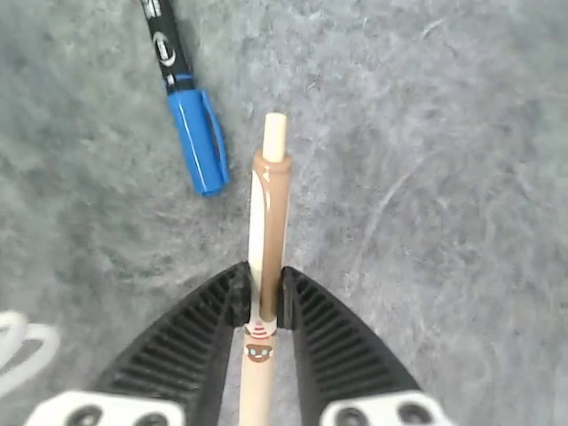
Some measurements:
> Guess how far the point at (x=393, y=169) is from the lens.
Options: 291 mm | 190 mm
190 mm
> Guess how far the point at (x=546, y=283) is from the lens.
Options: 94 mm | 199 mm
199 mm
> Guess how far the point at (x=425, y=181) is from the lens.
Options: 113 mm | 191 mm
191 mm
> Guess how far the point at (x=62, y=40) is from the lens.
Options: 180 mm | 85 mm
180 mm
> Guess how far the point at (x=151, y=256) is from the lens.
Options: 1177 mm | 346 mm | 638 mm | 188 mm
188 mm
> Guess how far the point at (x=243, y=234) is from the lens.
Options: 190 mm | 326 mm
190 mm
